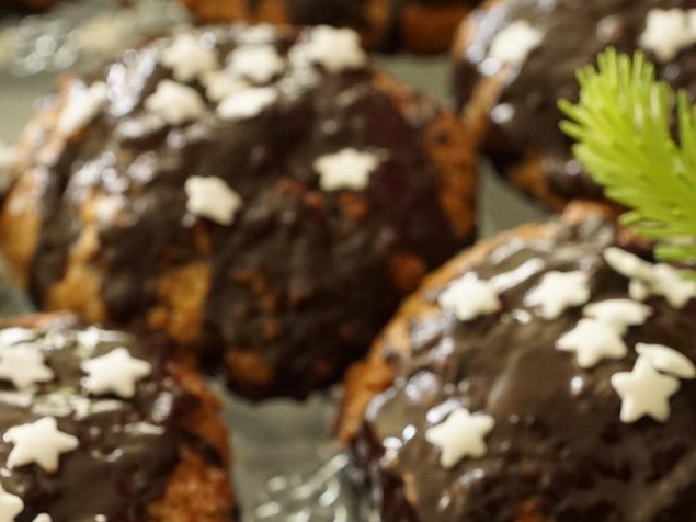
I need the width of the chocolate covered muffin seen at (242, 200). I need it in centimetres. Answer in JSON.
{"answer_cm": 5.8}
